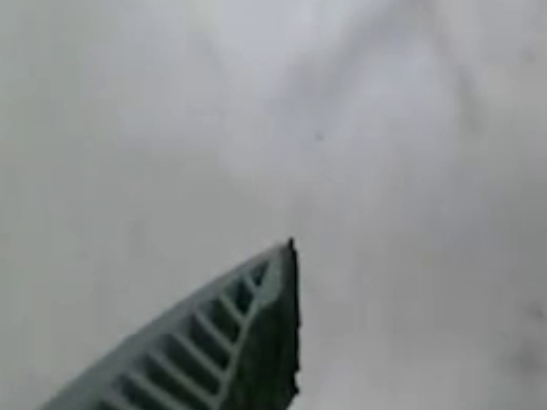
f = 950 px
[request] How much distance lies between the surface at x=95, y=47 and the surface at x=325, y=312, point to point in mm?
[reply] 62
[request] I want to know how far the surface at x=539, y=310 is from the camera. Measure in mm.
[reply] 151
[request] What's the camera's distance to the surface at x=350, y=162 in mm?
[reply] 159
[request] Estimate the camera's range to the surface at x=516, y=226. Measure in mm.
[reply] 152
[request] Find the distance between the surface at x=95, y=47 and the camera. Measure in mm.
[reply] 171
[request] From the camera, how far is the surface at x=341, y=108 in mm?
[reply] 160
